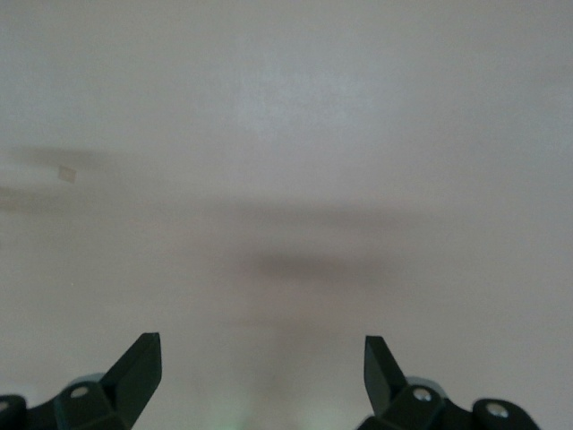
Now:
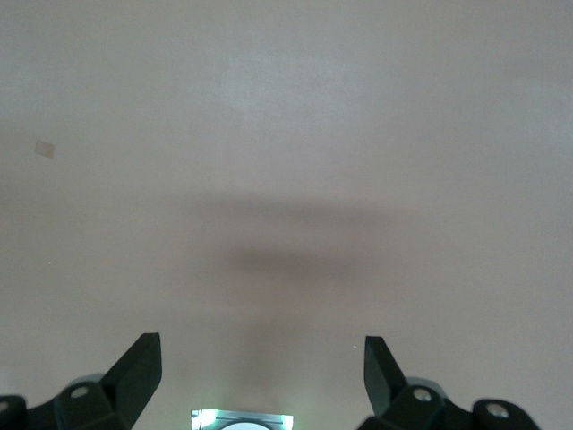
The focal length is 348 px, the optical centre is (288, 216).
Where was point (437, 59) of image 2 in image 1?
[456, 71]
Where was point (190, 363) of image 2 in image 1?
[208, 384]
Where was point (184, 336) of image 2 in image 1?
[202, 357]
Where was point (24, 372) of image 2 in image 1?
[50, 389]
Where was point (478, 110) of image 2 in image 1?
[503, 122]
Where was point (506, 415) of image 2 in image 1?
on the gripper
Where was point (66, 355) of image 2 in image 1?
[89, 373]
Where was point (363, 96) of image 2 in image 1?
[378, 112]
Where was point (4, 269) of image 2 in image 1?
[31, 289]
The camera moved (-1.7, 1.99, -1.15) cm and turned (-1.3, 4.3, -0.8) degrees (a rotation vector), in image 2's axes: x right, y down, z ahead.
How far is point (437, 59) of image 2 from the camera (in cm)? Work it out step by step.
Match in image 1: (456, 71)
Lens distortion: small
With the camera's turn undone = (456, 71) rotated by (1.3, -4.3, 0.8) degrees = (428, 69)
Shift in y = 69 − 59 = 10 px
Pixels from centre = 69 − 216 = -147 px
Depth = (focal length × move down − pixels from centre × move ahead) / shift = (348 × 1.99 − (-147) × (-1.15)) / 10 = (692.52 − 169.05) / 10 = 523.47 / 10 = 52.3 cm
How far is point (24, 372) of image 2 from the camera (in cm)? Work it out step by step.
Match in image 1: (50, 389)
Lens distortion: small
With the camera's turn undone = (50, 389) rotated by (1.3, -4.3, 0.8) degrees = (10, 385)
Shift in x = 10 − 24 = -14 px
Pixels from centre = 10 − 288 = -278 px
Depth = (focal length × move right − pixels from centre × move ahead) / shift = (348 × (-1.7) − (-278) × (-1.15)) / (-14) = (-591.6 − 319.7) / (-14) = -911.3 / (-14) = 65.1 cm
